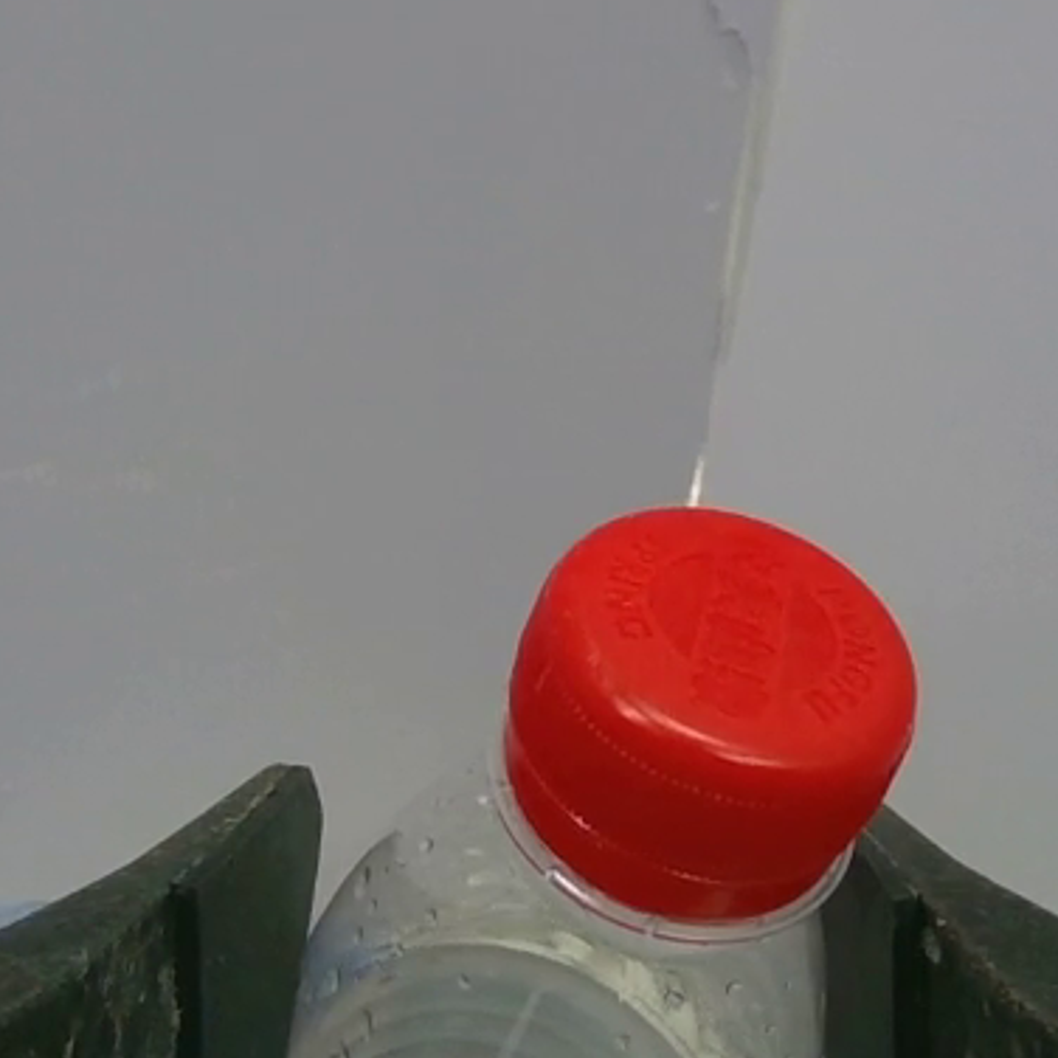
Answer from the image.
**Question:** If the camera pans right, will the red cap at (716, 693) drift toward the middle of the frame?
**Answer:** Yes.

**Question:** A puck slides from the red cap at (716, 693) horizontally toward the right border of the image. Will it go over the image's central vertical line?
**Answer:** No.

